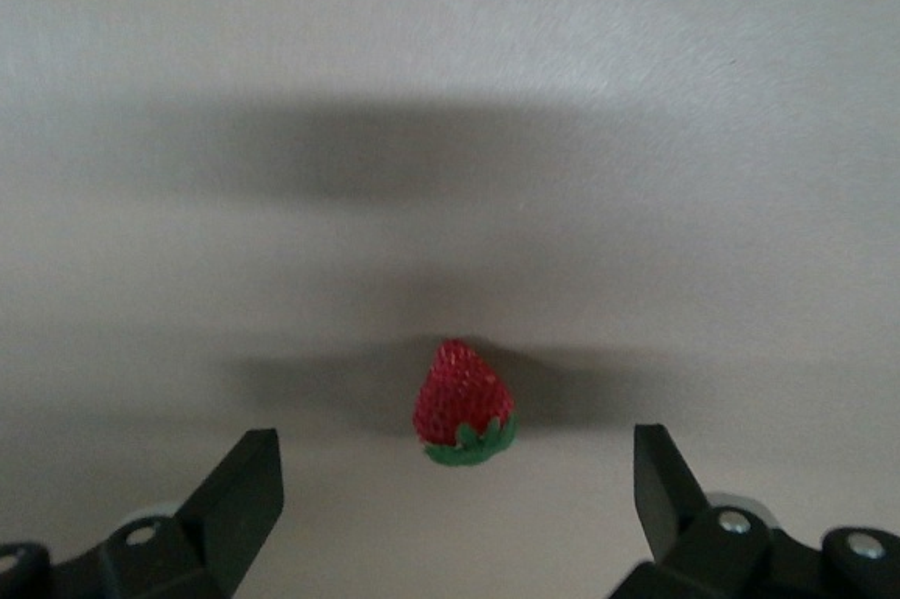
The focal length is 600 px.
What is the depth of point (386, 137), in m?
0.183
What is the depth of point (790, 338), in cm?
19.2
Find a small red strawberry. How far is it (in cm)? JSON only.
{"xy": [461, 419], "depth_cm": 18.0}
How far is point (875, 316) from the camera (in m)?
0.191
